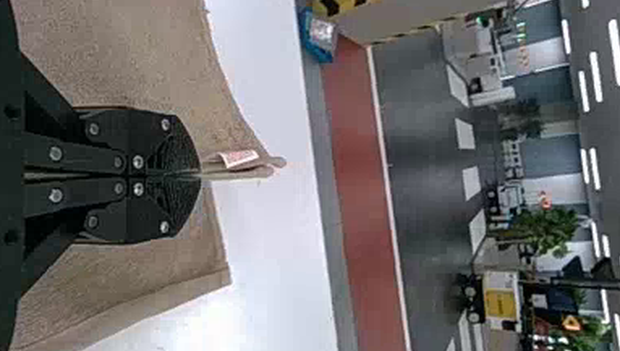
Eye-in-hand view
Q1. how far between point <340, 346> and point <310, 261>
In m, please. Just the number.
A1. 1.89

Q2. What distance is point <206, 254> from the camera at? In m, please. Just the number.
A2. 0.32

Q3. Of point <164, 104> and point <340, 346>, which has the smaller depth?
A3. point <164, 104>

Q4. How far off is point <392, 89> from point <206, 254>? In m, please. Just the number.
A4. 3.42

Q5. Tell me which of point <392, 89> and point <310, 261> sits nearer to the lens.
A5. point <310, 261>

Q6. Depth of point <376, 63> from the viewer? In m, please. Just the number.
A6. 3.22

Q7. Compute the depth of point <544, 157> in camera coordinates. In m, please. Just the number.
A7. 13.18

